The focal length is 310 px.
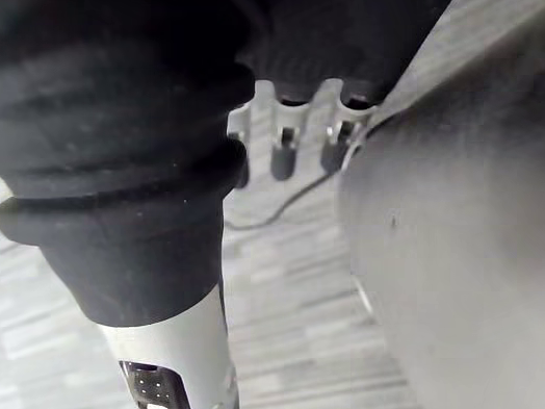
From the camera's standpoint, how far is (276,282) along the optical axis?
0.634m

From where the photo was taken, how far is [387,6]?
0.072 metres

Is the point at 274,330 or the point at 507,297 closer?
the point at 507,297

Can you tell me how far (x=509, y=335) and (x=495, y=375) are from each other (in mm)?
14

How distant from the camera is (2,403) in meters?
0.900

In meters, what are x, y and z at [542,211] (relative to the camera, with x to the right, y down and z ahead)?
(0.056, 0.002, 0.065)

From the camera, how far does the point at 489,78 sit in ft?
0.276

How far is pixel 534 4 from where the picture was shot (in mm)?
480

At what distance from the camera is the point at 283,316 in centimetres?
62.9

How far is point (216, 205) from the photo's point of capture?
0.207ft

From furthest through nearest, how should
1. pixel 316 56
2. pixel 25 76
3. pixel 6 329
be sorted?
pixel 6 329, pixel 316 56, pixel 25 76

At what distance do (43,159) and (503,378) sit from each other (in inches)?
4.32

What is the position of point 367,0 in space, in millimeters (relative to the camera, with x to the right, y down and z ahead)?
(20, -44, 69)

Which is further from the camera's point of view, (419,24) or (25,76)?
(419,24)

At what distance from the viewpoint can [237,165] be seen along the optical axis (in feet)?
0.214

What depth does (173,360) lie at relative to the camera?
0.218 ft

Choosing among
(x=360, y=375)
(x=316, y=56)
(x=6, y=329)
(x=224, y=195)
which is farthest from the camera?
(x=6, y=329)

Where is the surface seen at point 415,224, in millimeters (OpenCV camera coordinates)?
(50, 7, 108)

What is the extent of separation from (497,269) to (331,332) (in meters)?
0.575

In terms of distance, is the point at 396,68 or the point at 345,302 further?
the point at 345,302

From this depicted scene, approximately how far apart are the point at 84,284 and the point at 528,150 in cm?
9.5

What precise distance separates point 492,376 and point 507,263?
32 millimetres
